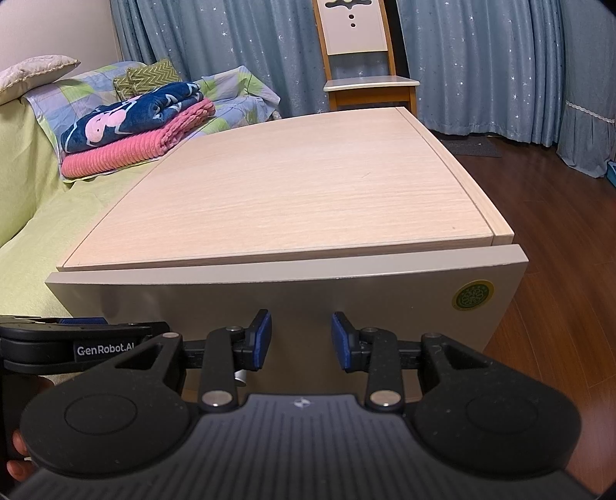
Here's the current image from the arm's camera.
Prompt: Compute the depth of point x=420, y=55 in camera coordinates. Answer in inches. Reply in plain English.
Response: The z-distance from the camera to point x=420, y=55 is 38.0 inches.

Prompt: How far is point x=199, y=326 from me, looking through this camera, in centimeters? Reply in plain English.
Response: Looking through the camera, point x=199, y=326 is about 14.4 centimeters away.

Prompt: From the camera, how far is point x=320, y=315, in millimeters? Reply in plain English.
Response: Relative to the camera, point x=320, y=315 sits at a depth of 131 millimeters.

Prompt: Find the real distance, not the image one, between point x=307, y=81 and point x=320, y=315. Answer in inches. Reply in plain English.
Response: The segment joining point x=307, y=81 and point x=320, y=315 has a length of 50.9 inches.

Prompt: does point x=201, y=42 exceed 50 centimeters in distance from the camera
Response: yes

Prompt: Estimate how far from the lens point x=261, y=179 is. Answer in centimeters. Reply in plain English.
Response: Point x=261, y=179 has a depth from the camera of 21.9 centimeters.

